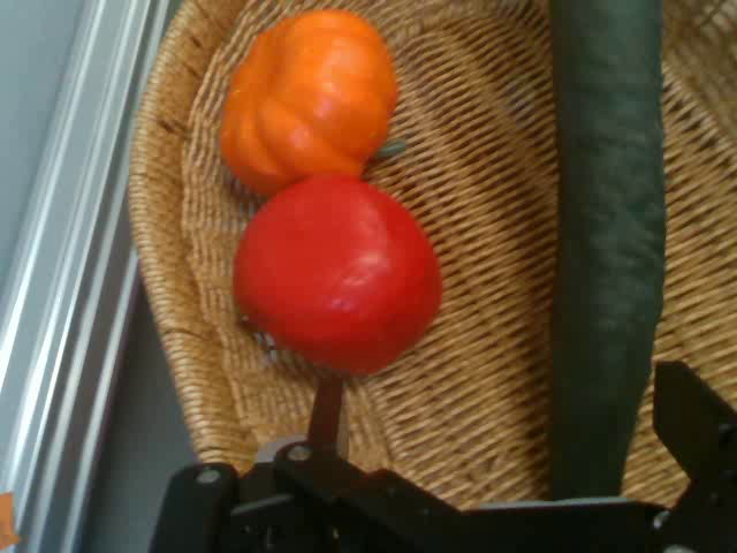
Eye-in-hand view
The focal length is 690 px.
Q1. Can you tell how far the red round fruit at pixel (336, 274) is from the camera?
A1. It's 24.5 centimeters away.

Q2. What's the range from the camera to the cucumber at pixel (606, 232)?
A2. Approximately 23.0 centimeters.

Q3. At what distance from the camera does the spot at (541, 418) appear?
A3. I'd estimate 26.5 centimeters.

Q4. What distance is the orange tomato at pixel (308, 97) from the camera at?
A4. I'd estimate 26.8 centimeters.

